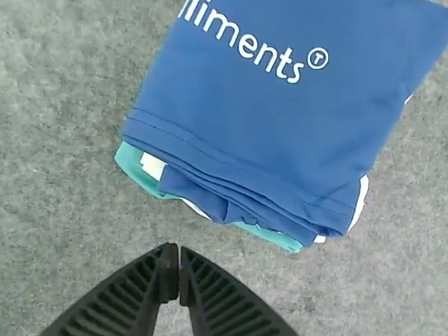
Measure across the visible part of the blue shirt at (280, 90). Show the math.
Actual span: about 14.5 cm
Edges: (168, 33), (384, 144)
Span in pixels = sqrt((384 - 168)^2 + (144 - 33)^2) = 243 px
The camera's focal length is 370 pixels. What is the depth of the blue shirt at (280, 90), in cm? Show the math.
Depth = focal length * actual span / span in pixels = 370 * 14.5 / 243 = 22.1 cm
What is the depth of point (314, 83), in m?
0.229
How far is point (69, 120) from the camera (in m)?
0.247
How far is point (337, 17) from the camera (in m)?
0.228
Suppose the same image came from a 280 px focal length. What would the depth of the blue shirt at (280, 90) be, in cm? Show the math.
Depth = focal length * actual span / span in pixels = 280 * 14.5 / 243 = 16.7 cm
